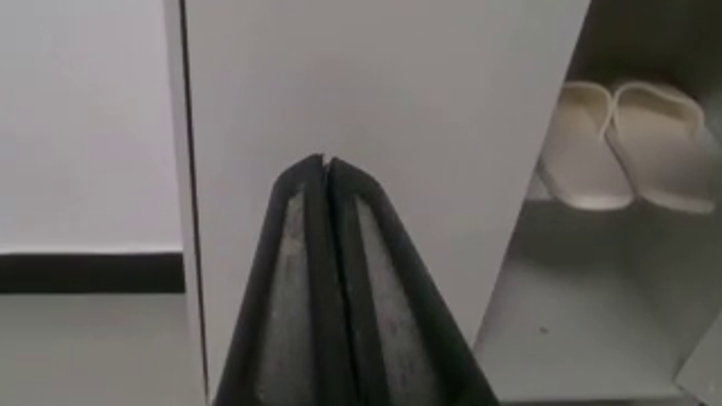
(1) Can you tell how far the point at (64, 222) is from the camera, in cm? Reply in plain English.
Solution: The z-distance from the camera to the point at (64, 222) is 83.9 centimeters.
(2) camera to the point at (648, 274) distance pls
In cm, please. Reply in plain English.
Solution: The distance from the camera to the point at (648, 274) is 82.9 centimeters.
(3) the point at (34, 5) further from lens than the point at (34, 269)
Answer yes or no.
Solution: No.
